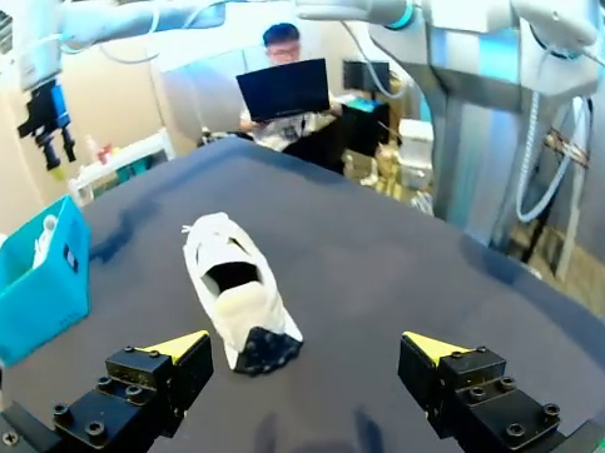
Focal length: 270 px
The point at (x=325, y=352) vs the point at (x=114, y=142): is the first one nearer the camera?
Yes
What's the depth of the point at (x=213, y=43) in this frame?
About 1.439 meters from the camera.
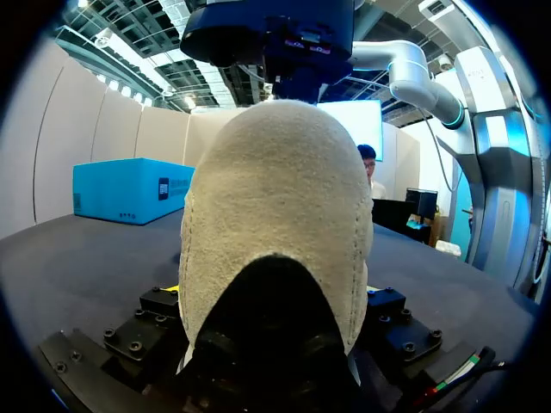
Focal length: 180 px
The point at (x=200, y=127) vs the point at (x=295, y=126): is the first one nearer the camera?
No
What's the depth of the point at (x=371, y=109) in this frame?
About 1.432 meters from the camera.
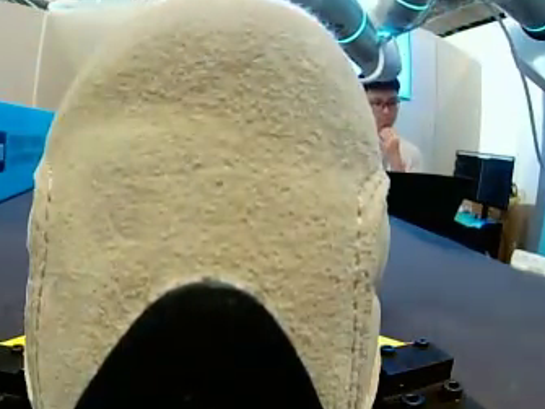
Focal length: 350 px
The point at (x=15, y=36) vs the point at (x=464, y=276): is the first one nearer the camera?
No
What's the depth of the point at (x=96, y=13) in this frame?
About 2.091 meters from the camera.
